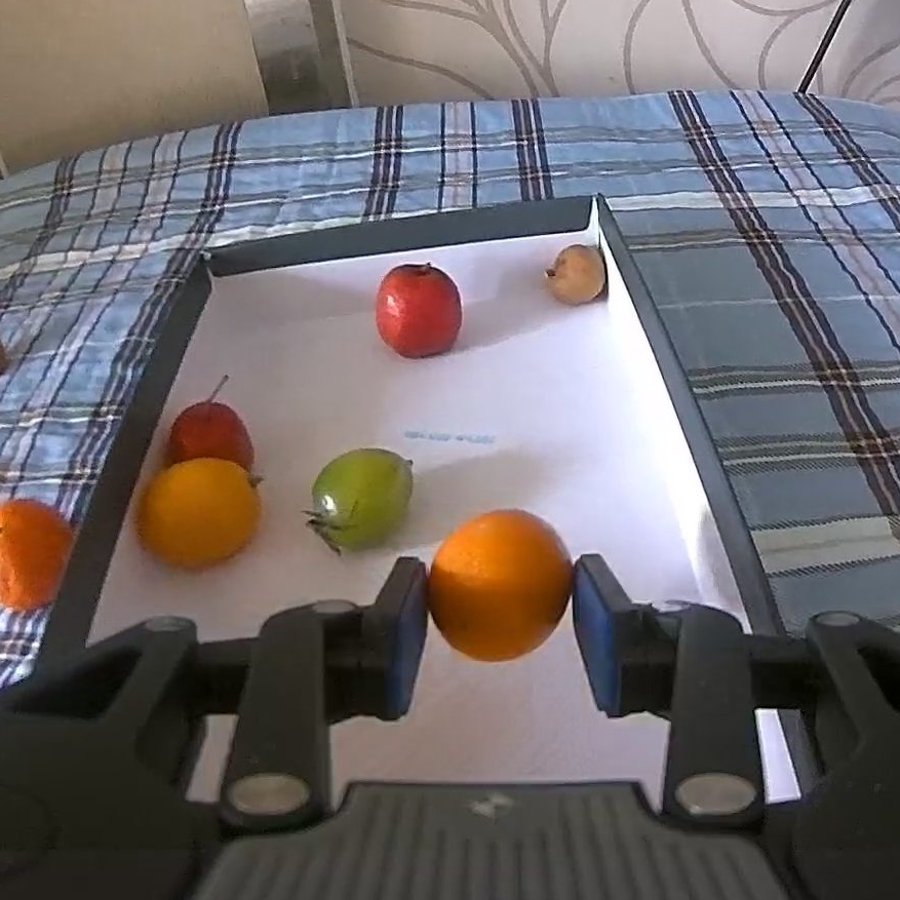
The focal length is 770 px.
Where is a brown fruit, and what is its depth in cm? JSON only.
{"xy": [578, 274], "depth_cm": 30.1}
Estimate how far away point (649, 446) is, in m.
0.246
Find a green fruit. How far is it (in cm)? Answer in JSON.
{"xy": [362, 498], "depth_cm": 21.2}
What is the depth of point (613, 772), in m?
0.166
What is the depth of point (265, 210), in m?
0.416
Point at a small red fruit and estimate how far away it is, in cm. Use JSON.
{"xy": [211, 433], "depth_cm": 23.6}
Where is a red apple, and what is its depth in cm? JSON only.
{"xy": [419, 310], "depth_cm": 27.9}
